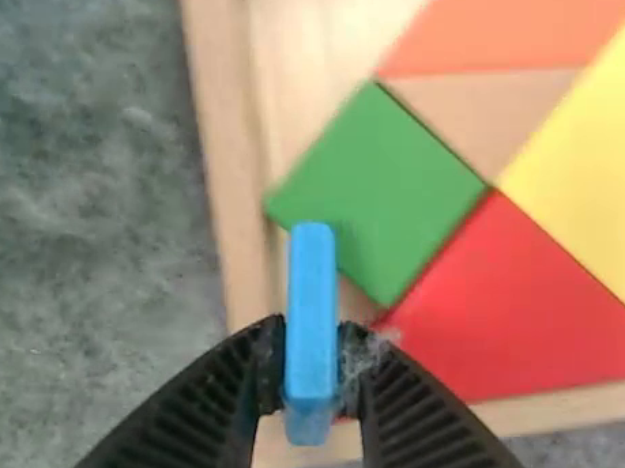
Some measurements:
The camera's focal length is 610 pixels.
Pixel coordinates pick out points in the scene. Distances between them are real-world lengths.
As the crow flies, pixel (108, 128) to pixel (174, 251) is 0.03m.
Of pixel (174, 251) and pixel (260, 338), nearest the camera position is pixel (260, 338).
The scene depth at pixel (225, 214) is 0.14m.
